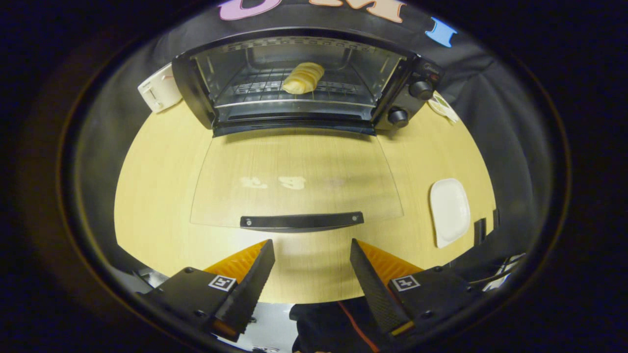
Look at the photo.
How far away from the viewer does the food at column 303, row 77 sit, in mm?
173 mm.
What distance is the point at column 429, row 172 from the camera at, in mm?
277 mm.
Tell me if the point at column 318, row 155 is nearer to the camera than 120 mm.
Nope.
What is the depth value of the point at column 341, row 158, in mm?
252 mm.
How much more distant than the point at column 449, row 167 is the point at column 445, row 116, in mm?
69 mm.
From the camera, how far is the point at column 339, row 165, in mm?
246 mm.
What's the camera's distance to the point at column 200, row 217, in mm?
186 mm.
